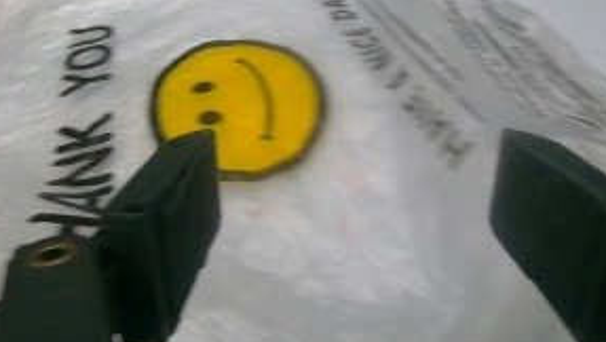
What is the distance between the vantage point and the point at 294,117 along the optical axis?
0.744 feet

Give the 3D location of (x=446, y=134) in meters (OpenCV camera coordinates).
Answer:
(0.067, -0.017, 0.211)

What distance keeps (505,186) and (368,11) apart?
0.211m

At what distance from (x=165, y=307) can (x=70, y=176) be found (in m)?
0.165

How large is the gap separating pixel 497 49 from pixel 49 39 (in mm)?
275

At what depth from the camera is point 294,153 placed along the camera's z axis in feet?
0.693

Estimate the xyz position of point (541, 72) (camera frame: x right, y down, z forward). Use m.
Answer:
(0.127, -0.052, 0.236)

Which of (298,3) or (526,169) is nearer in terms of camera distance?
(526,169)

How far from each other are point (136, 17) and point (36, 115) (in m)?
0.099

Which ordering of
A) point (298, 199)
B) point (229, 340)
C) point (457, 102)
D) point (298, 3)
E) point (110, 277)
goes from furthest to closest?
point (298, 3), point (457, 102), point (298, 199), point (229, 340), point (110, 277)

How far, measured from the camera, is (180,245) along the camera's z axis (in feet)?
0.256

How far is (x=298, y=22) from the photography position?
283 millimetres

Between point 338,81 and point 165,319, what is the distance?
0.188 m

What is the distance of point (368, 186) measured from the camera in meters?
0.195

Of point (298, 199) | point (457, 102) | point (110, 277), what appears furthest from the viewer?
point (457, 102)

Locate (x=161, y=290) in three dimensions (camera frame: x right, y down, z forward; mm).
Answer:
(-22, 18, 73)

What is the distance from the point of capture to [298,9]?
0.292 m

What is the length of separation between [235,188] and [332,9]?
0.148 meters

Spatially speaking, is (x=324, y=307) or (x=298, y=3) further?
(x=298, y=3)

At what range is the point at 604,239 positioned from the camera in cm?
6.9

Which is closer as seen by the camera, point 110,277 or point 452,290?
point 110,277

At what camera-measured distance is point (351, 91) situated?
236 millimetres

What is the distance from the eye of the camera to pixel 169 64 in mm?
263
